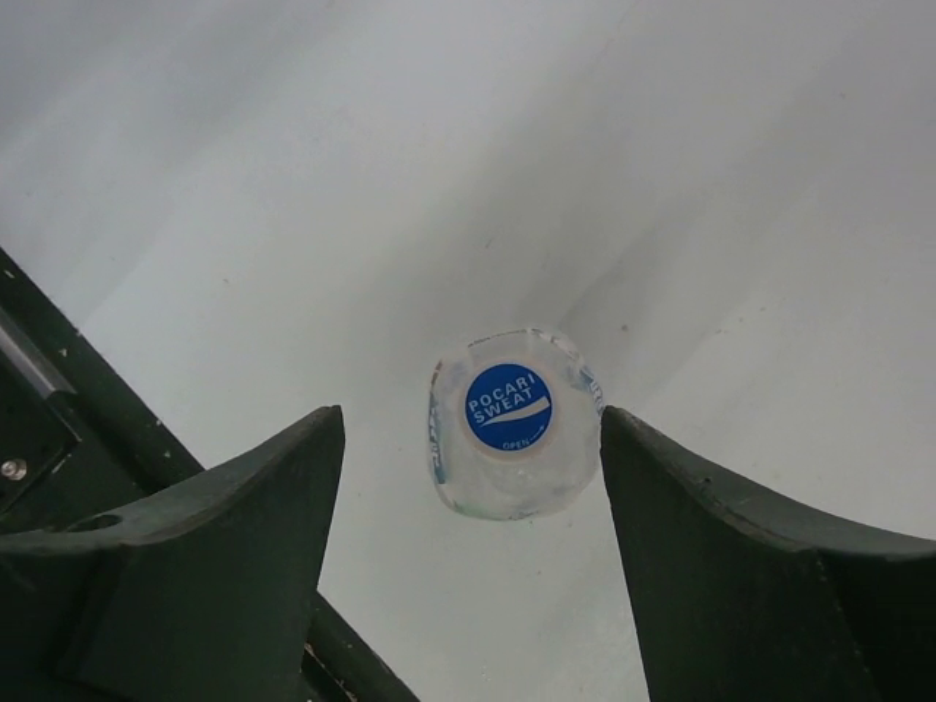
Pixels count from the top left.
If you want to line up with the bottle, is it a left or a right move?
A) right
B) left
A
